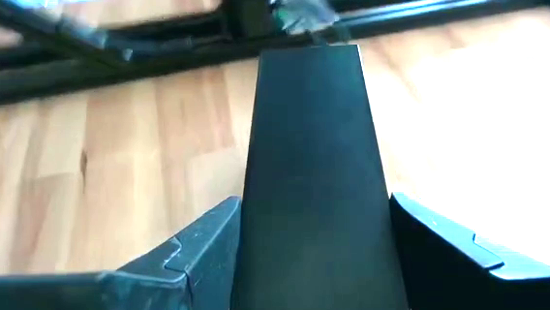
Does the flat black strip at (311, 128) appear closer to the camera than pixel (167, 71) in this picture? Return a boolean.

True

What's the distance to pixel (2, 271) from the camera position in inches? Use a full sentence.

Measured from the camera, pixel (2, 271) is 8.5 in away.

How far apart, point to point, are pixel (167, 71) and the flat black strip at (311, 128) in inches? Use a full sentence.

The segment joining pixel (167, 71) and the flat black strip at (311, 128) has a length of 9.7 in.

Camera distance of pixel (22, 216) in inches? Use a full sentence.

Pixel (22, 216) sits 9.4 in from the camera.

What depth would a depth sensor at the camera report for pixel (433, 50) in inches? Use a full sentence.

In this image, the depth of pixel (433, 50) is roughly 13.0 in.

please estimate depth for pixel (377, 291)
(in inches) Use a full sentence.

The estimated depth of pixel (377, 291) from the camera is 3.2 in.

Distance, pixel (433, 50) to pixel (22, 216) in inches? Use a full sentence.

The real-world distance between pixel (433, 50) and pixel (22, 216) is approximately 15.9 in.

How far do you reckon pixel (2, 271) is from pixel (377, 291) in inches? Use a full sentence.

In the real scene, pixel (2, 271) and pixel (377, 291) are separated by 9.9 in, point to point.

